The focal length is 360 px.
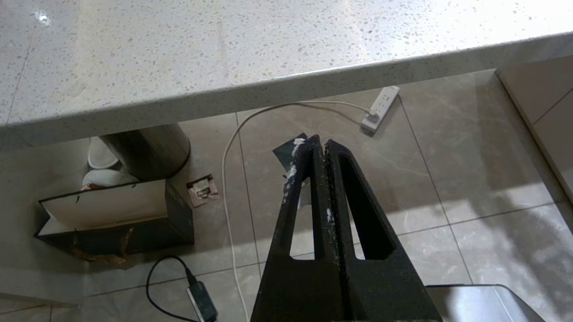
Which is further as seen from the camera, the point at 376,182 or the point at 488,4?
the point at 376,182

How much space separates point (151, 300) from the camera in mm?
1046

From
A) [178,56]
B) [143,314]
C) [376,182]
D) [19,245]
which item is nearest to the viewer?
[178,56]

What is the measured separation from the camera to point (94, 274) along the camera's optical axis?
1.084 metres

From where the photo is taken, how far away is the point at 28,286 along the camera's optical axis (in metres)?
0.883

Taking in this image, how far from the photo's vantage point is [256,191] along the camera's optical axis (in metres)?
1.186

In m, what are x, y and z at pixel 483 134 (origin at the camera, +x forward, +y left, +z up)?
(1.267, -0.696, 0.094)

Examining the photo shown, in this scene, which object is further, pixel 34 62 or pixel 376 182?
pixel 376 182

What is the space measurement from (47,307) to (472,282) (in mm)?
1246

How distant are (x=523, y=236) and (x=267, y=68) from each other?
44.44 inches

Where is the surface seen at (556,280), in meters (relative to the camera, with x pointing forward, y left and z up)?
(1.041, -0.792, -0.351)

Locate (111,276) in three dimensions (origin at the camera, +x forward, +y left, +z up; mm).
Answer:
(1080, 524, -346)

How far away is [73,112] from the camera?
30.4 centimetres

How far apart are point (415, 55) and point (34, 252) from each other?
1005mm

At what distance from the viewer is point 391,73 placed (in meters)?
0.336

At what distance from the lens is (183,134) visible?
4.096 ft

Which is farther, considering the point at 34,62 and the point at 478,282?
the point at 478,282

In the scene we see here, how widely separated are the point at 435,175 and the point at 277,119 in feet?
1.896

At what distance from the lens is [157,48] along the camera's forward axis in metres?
0.330

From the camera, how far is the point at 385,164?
1224 millimetres

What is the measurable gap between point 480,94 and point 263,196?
895 millimetres

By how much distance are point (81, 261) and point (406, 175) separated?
1050 millimetres

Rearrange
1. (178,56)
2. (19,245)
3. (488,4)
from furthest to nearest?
(19,245)
(488,4)
(178,56)
